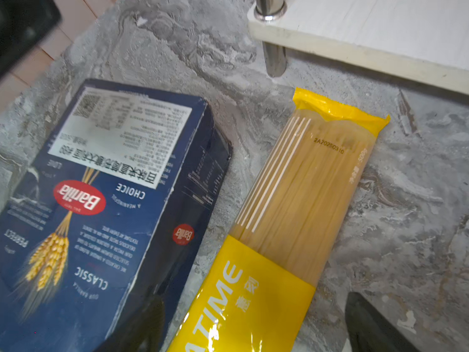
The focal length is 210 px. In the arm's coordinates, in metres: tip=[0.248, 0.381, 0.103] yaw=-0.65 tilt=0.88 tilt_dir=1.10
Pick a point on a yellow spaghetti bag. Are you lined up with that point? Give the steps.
Yellow spaghetti bag: pixel (237, 332)
Where the gripper would land if lowered vertically: (266, 296)
Gap right in the picture: about -0.019 m
Gap up in the picture: about -0.021 m
Picture right, in the arm's axes = (cos(yaw), sin(yaw)) = (cos(-0.65), sin(-0.65)) = (0.796, -0.605)
Picture up, in the arm's axes = (-sin(yaw), cos(yaw)) = (0.605, 0.796)
Move = gap right * picture right + gap up * picture up = -0.019 * (0.796, -0.605) + (-0.021) * (0.605, 0.796) = (-0.028, -0.005) m
New position = tip + move = (0.248, 0.381) + (-0.028, -0.005) = (0.220, 0.376) m
Distance to move = sqrt((-0.028)^2 + (-0.005)^2) = 0.028 m
Lined up (within 0.02 m)? 0.028 >= 0.02, so no
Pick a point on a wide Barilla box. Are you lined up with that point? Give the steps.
Wide Barilla box: pixel (93, 240)
Where the gripper would land if lowered vertically: (266, 296)
Gap right in the picture: about -0.110 m
Gap up in the picture: about 0.034 m
Picture right, in the arm's axes = (cos(yaw), sin(yaw)) = (cos(-0.65), sin(-0.65)) = (0.796, -0.605)
Picture up, in the arm's axes = (-sin(yaw), cos(yaw)) = (0.605, 0.796)
Move = gap right * picture right + gap up * picture up = -0.110 * (0.796, -0.605) + 0.034 * (0.605, 0.796) = (-0.067, 0.094) m
New position = tip + move = (0.248, 0.381) + (-0.067, 0.094) = (0.181, 0.475) m
Distance to move = sqrt((-0.067)^2 + 0.094^2) = 0.115 m
Lined up (within 0.02 m)? 0.115 >= 0.02, so no
